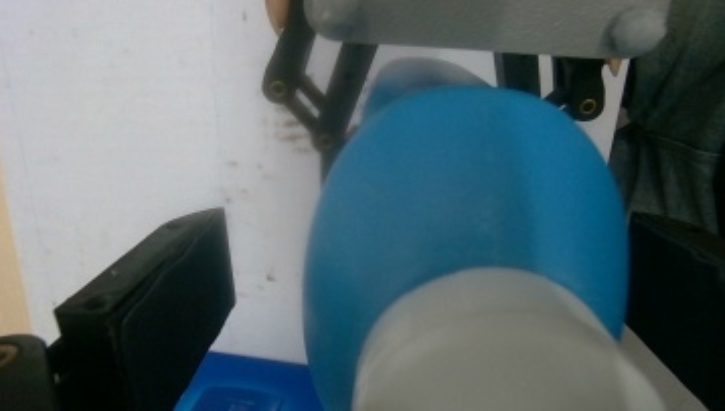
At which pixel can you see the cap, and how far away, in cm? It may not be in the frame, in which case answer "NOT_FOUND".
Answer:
<501, 359>, 3 cm
